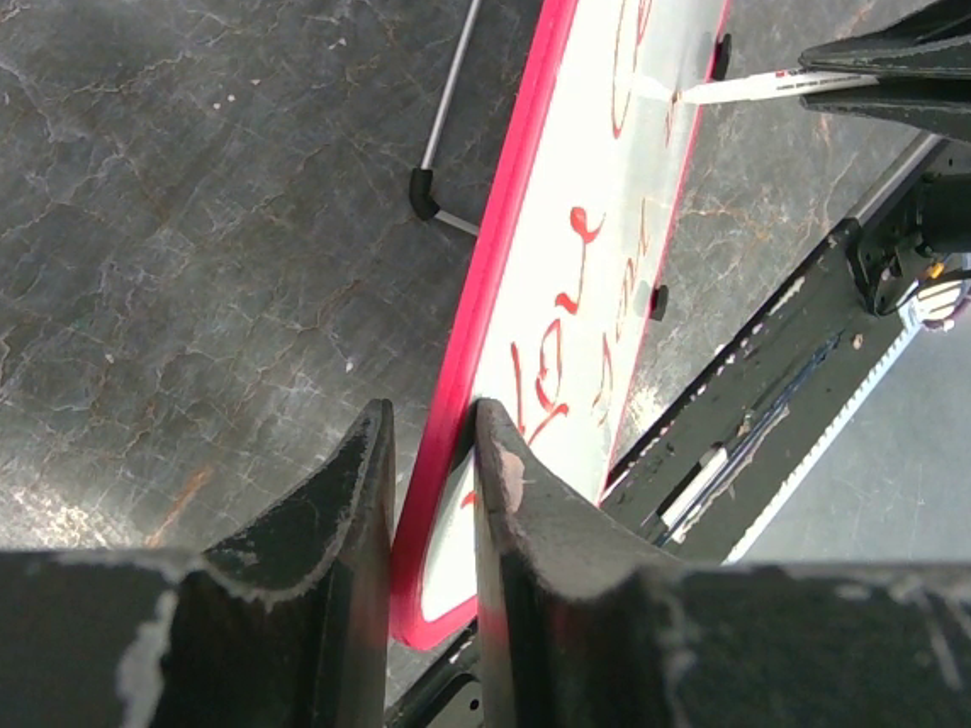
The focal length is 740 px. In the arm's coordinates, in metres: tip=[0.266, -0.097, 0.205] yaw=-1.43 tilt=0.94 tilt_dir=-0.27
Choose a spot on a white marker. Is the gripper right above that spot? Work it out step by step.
White marker: at (793, 82)
Where the gripper would land: (222, 348)
Offset right in the picture: about 0.197 m
Offset up in the picture: about 0.107 m
Picture right, in the arm's axes = (cos(yaw), sin(yaw)) = (cos(-1.43), sin(-1.43)) = (0.140, -0.990)
Picture up, in the arm's axes = (-sin(yaw), cos(yaw)) = (0.990, 0.140)
Move = offset right * picture right + offset up * picture up = 0.197 * (0.140, -0.990) + 0.107 * (0.990, 0.140) = (0.134, -0.180) m
Target = tip + move = (0.266, -0.097) + (0.134, -0.180) = (0.400, -0.277) m
Distance to move = sqrt(0.134^2 + (-0.180)^2) = 0.224 m
Lined up (within 0.02 m)? 0.224 >= 0.02, so no
